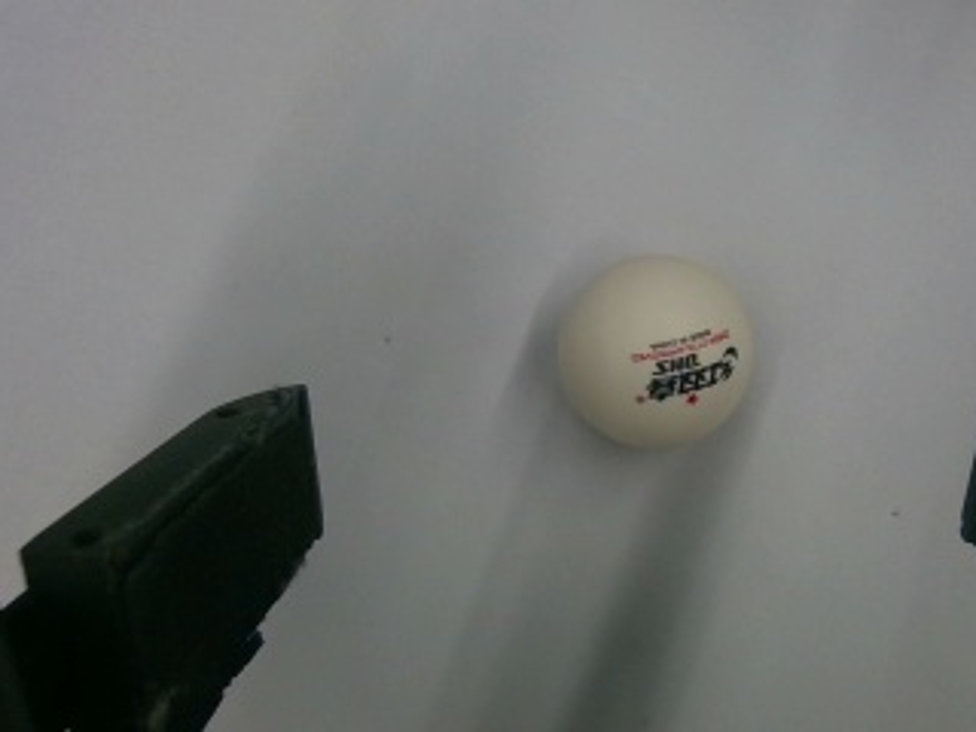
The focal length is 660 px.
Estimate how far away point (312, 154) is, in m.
0.176
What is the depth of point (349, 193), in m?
0.173
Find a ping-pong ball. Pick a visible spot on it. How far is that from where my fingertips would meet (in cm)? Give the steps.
Where the fingertips would meet: pixel (639, 410), depth ≈ 11.4 cm
Ping-pong ball: pixel (657, 358), depth ≈ 12.2 cm
Forward = object depth − fingertip depth = 12.2 − 11.4 = 0.8 cm
Right of the fingertips ≈ 0.4 cm
Down from the fingertips ≈ -0.9 cm
Distance = √(forward² + right² + down²) = √(0.8² + 0.4² + (-0.9)²) = 1.3 cm
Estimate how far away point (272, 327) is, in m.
0.167
